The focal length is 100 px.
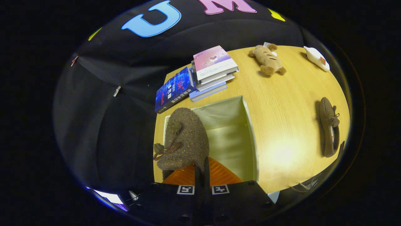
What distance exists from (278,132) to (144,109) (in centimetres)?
94.0

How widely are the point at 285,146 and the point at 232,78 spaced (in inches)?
13.49

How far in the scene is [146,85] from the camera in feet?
2.738

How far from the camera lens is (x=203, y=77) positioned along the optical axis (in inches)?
13.95

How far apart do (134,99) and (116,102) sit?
17.5 centimetres

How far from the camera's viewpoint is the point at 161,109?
0.499 metres

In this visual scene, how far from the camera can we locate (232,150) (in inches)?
11.86

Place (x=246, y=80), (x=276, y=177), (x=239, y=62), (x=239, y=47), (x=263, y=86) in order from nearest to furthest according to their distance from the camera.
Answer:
(x=276, y=177)
(x=263, y=86)
(x=246, y=80)
(x=239, y=62)
(x=239, y=47)

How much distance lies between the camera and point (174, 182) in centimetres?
7.6

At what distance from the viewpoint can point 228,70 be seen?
32.9 cm

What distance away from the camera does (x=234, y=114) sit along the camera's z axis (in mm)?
254

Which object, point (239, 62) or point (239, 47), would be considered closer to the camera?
point (239, 62)

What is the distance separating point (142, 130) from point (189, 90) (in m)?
0.590

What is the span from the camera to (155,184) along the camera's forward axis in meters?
0.063

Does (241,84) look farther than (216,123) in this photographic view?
Yes

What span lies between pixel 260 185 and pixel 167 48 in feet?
3.094

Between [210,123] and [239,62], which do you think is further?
[239,62]

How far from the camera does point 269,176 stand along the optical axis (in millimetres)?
223

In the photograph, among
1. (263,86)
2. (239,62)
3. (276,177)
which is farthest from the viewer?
(239,62)

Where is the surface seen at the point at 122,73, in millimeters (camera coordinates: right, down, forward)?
(-698, -424, 598)

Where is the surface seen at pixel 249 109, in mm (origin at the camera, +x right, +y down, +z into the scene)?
(162, -29, 338)

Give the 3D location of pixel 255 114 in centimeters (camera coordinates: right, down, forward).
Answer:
(17.7, -0.9, 32.2)

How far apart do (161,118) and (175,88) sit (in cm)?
19.6
